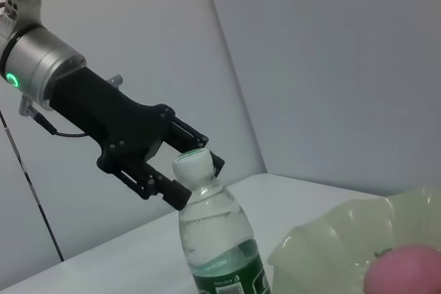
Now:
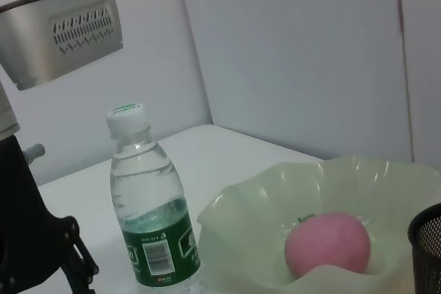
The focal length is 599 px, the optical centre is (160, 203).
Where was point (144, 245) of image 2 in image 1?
[218, 289]
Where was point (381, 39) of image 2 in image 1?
[439, 71]
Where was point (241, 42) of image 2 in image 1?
[292, 89]
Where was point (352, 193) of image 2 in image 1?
[425, 226]
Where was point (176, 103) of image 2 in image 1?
[229, 155]
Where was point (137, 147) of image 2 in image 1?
[204, 191]
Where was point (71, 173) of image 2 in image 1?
[130, 230]
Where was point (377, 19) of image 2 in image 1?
[433, 52]
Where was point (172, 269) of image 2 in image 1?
out of view
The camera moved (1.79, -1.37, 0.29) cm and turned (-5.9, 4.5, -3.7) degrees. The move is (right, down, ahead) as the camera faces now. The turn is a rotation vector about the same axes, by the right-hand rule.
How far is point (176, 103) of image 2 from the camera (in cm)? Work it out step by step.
In image 1: (229, 155)
Lens distortion: small
Corrected for the turn = (229, 155) rotated by (5.9, -4.5, 3.7) degrees = (187, 96)
Parallax in x = 187 - 176 = 11 px
Pixels from centre = 187 - 160 = 27 px
Depth = (focal length * move right - pixels from centre * move ahead) / parallax = (599 * 1.79 - 27 * 0.29) / 11 = (1072.21 - 7.83) / 11 = 1064.38 / 11 = 96.8 cm
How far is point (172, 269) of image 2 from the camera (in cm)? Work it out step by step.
In image 1: out of view, so can't triangulate
Depth ≈ 50.2 cm
